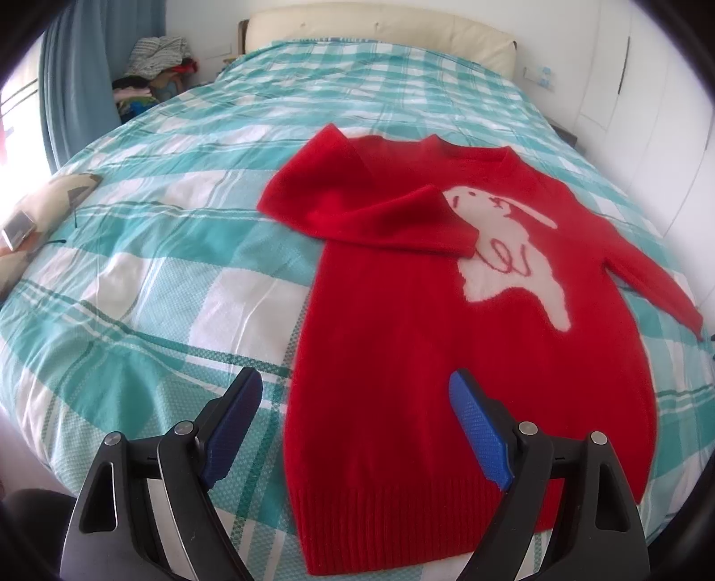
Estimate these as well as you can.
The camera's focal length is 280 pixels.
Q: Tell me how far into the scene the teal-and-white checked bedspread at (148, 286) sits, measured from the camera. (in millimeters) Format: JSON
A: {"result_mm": 201}
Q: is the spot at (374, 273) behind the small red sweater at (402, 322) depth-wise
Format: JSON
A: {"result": true}
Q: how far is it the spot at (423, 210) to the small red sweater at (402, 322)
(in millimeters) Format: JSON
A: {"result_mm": 123}
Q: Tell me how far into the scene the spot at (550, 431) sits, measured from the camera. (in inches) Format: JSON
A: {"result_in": 5.2}
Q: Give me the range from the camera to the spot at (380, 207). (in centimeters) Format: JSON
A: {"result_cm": 24.2}
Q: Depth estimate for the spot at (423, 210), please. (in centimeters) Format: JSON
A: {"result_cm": 24.8}
